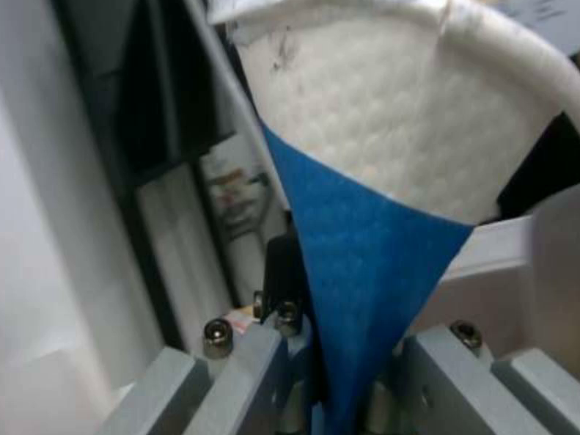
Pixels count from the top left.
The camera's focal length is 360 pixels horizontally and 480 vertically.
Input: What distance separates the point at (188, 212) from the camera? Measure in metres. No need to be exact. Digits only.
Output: 1.09
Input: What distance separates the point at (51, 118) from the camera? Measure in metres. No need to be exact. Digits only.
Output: 0.74
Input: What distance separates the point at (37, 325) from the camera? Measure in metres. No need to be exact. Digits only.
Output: 0.74
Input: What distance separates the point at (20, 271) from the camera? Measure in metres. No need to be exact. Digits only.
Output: 0.72
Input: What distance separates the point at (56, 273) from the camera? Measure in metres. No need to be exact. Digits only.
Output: 0.72
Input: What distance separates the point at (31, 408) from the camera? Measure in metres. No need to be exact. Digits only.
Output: 0.78
